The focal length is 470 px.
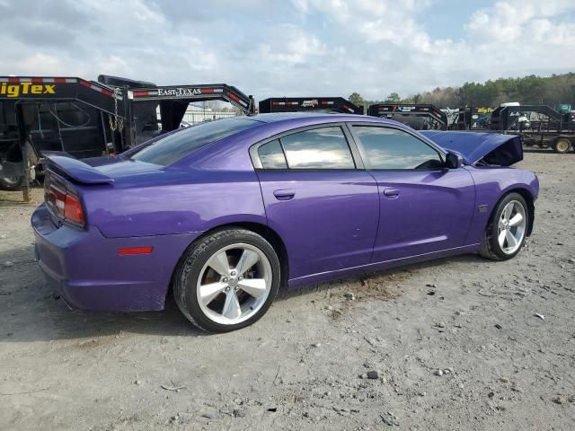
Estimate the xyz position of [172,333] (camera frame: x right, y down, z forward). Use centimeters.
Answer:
(-81, 83, 331)

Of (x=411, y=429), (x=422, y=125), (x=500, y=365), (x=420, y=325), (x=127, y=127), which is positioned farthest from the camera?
(x=422, y=125)

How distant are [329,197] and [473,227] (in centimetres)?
178

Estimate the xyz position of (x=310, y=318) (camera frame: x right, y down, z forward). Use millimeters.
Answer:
(174, 779, 3576)

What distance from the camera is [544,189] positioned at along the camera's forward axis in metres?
9.88

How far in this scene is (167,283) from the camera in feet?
10.1

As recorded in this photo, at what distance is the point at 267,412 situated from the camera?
2.45m

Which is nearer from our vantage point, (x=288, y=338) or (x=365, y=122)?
(x=288, y=338)

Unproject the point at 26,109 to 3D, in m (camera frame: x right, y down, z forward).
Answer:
(-4.56, -1.84, 8.24)

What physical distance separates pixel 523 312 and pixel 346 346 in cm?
158

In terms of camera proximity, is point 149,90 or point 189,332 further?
point 149,90

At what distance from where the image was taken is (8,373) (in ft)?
9.05

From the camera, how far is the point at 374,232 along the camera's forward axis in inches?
150

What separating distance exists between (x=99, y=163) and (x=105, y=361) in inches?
60.3

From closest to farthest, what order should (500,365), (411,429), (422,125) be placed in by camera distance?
(411,429)
(500,365)
(422,125)

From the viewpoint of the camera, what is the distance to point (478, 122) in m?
33.0

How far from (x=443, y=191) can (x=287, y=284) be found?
1.68 meters

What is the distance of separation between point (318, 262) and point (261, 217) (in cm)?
65

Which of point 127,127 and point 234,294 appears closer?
point 234,294

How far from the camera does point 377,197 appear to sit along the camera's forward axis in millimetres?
3779

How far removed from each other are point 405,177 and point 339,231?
84 centimetres

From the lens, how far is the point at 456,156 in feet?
13.9

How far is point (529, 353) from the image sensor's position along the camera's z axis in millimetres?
3088
